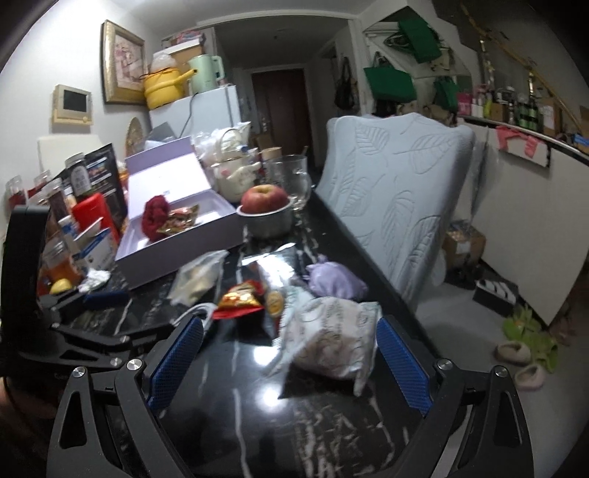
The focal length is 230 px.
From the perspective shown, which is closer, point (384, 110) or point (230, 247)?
point (230, 247)

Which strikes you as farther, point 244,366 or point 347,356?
point 244,366

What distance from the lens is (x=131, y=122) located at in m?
0.604

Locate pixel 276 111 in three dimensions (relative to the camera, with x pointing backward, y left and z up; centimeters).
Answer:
(-335.7, 22.5, 238.3)

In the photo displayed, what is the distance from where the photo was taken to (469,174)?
1.115m

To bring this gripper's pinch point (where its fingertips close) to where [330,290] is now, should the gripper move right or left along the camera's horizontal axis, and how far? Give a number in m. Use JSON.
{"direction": "right", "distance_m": 0.037}

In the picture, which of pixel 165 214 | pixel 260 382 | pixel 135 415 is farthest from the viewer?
pixel 165 214

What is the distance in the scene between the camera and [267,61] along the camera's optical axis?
2.643m

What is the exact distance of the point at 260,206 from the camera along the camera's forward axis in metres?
0.338

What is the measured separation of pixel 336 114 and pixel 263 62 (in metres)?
1.523

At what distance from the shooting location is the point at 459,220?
1.306 m

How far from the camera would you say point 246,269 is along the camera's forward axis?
1.042 ft

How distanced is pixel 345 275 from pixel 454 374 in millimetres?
162

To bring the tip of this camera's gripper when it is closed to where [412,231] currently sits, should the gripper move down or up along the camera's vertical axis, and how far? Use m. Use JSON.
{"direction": "up", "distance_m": 0.070}

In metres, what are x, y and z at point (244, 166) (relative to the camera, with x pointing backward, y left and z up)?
(-0.521, 0.111, 0.209)

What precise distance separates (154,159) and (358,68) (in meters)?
1.865

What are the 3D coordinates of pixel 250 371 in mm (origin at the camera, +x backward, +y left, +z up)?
(-181, 35, -108)

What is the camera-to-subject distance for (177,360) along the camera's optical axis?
81 millimetres

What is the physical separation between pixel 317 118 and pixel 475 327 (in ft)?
11.964

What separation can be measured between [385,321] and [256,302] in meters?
0.138

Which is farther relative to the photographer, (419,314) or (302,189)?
(419,314)

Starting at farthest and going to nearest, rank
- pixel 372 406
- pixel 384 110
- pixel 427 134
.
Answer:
1. pixel 384 110
2. pixel 427 134
3. pixel 372 406

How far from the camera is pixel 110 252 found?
1.291 ft

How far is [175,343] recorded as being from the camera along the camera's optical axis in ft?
0.275

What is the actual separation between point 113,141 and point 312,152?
3.530m

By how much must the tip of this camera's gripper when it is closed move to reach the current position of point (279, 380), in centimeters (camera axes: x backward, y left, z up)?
(-4.3, 1.0, -7.4)

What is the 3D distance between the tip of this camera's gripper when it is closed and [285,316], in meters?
0.061
